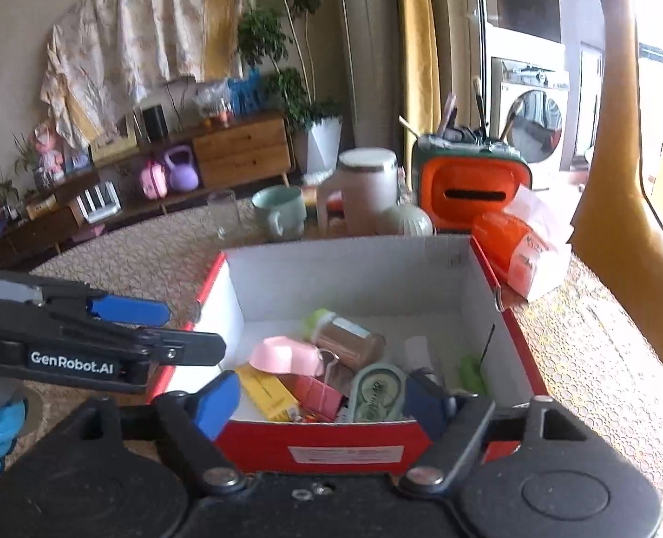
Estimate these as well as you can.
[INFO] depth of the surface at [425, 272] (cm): 37.4
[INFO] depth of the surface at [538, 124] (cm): 165.6
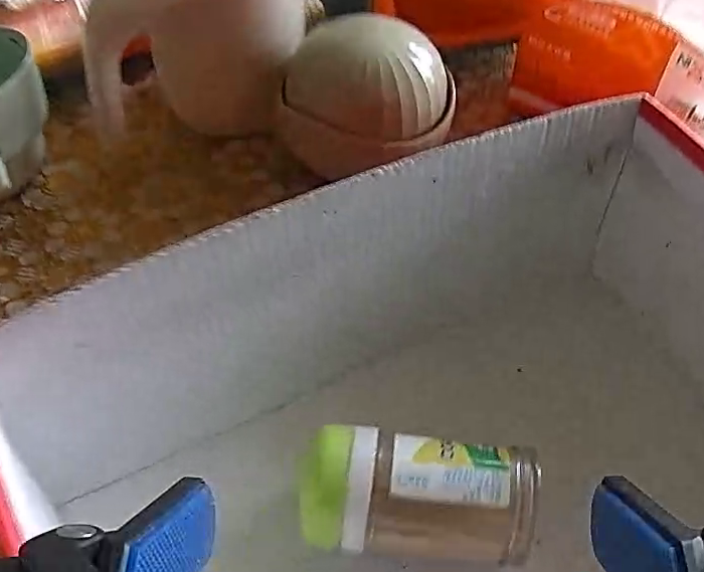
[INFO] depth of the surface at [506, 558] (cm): 24.3
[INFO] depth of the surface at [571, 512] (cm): 28.1
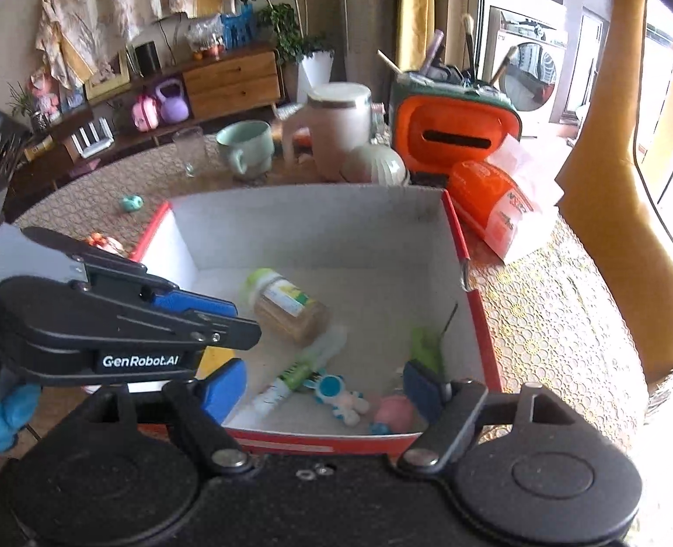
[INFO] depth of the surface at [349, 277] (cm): 34.9
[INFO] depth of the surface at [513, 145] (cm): 34.8
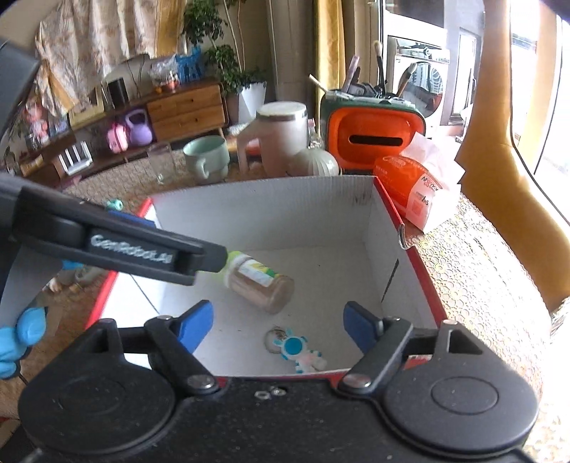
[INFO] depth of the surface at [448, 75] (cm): 149.5
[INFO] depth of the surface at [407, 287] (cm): 21.2
